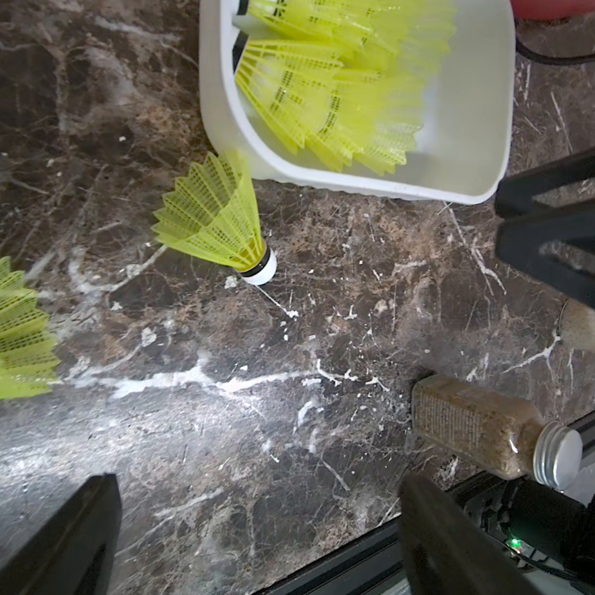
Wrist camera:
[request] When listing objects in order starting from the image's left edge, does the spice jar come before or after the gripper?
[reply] after
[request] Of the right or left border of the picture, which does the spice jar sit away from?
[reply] left
